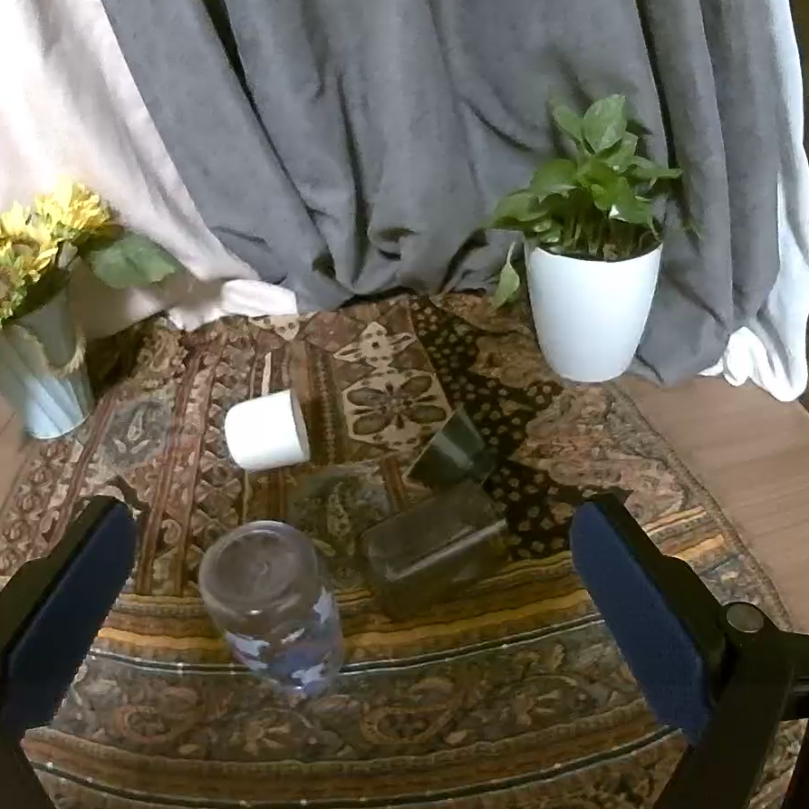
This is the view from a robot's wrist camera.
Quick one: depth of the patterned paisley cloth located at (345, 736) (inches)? 11.3 inches
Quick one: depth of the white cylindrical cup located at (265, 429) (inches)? 18.8 inches
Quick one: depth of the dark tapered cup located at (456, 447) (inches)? 16.9 inches
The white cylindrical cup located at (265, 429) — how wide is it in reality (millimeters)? 74 millimeters
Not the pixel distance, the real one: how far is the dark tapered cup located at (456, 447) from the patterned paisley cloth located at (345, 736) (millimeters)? 234 millimeters
